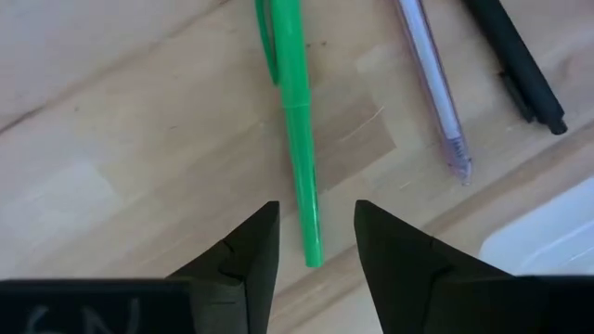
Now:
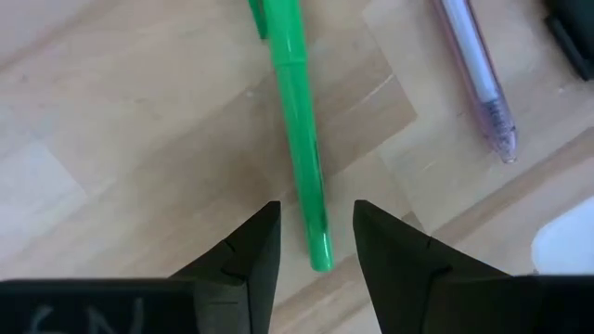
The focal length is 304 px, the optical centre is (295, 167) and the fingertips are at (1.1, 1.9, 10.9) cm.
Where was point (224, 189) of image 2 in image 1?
[236, 201]
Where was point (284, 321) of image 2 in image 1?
[282, 305]
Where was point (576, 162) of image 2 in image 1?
[515, 187]
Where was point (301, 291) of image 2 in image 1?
[298, 281]
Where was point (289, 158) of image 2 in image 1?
[291, 177]
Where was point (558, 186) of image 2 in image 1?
[502, 204]
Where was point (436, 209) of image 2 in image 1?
[407, 219]
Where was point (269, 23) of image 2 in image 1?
[281, 74]
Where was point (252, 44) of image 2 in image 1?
[266, 86]
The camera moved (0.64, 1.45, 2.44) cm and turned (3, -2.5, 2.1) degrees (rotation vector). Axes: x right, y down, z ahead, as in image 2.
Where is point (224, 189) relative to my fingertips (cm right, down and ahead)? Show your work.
Same point in image 1: (236, 201)
Lens distortion: small
Corrected for the turn = (236, 201) rotated by (-3, 2.5, -2.1) degrees = (251, 219)
Parallax in y = 219 − 189 = 30 px
Pixels from centre = 219 − 167 = 52 px
Depth = (focal length × move down − pixels from centre × move ahead) / parallax = (304 × 1.45 − 52 × 2.44) / 30 = (440.8 − 126.88) / 30 = 313.92 / 30 = 10.5 cm
Right of the camera = (x − centre x) × depth / focal length = (224 − 295) × 10.5 / 304 = -2.5 cm
Down from the camera = (y − centre y) × depth / focal length = (189 − 167) × 10.5 / 304 = 0.8 cm
From the fingertips = (right, down, depth) − fingertips = (-2.5, 0.8, 10.5) − (1.1, 1.9, 10.9) = (-3.6, -1.1, -0.4) cm
Is that point where the fingertips would close? maybe
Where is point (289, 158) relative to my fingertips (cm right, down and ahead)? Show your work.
Same point in image 1: (291, 177)
Lens distortion: small
Corrected for the turn = (291, 177) rotated by (-3, 2.5, -2.1) degrees = (305, 193)
Parallax in y = 193 − 158 = 35 px
Pixels from centre = 193 − 167 = 26 px
Depth = (focal length × move down − pixels from centre × move ahead) / parallax = (304 × 1.45 − 26 × 2.44) / 35 = (440.8 − 63.44) / 35 = 377.36 / 35 = 10.8 cm
Right of the camera = (x − centre x) × depth / focal length = (289 − 295) × 10.8 / 304 = -0.2 cm
Down from the camera = (y − centre y) × depth / focal length = (158 − 167) × 10.8 / 304 = -0.3 cm
From the fingertips = (right, down, depth) − fingertips = (-0.2, -0.3, 10.8) − (1.1, 1.9, 10.9) = (-1.3, -2.2, -0.1) cm
Is that point where the fingertips would close? no
